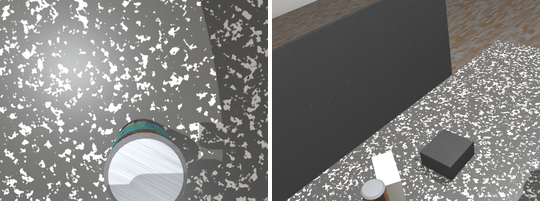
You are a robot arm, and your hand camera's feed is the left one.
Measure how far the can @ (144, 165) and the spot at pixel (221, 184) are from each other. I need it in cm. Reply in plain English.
The real-world distance between the can @ (144, 165) and the spot at pixel (221, 184) is approximately 16.9 cm.
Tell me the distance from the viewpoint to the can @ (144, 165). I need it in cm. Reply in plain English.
As far as I can tell, the can @ (144, 165) is 18.4 cm from the camera.
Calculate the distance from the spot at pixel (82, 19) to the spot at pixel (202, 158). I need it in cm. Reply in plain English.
A string stretched from the spot at pixel (82, 19) to the spot at pixel (202, 158) would measure 23.4 cm.
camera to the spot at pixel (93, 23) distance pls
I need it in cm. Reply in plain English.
From the viewpoint of this photo, the spot at pixel (93, 23) is 30.5 cm away.
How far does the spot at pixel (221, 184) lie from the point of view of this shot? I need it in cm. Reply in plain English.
Looking through the camera, the spot at pixel (221, 184) is about 30.6 cm away.
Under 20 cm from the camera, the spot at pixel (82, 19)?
No.
